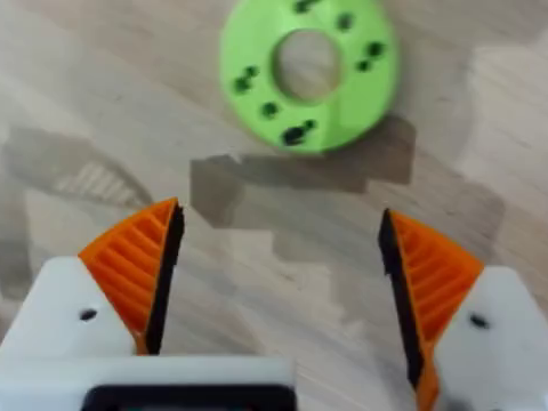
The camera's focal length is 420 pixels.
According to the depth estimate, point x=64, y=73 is 25 centimeters from the camera.
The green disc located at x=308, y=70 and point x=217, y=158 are 8 centimeters apart.
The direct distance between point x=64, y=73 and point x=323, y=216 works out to 18 centimeters.
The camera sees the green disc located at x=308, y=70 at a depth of 23 centimeters.
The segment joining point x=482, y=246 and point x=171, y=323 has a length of 22 centimeters.
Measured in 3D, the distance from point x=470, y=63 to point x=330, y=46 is 7 centimeters.
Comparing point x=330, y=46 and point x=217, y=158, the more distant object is point x=217, y=158.
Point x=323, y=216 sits 26 centimeters from the camera.
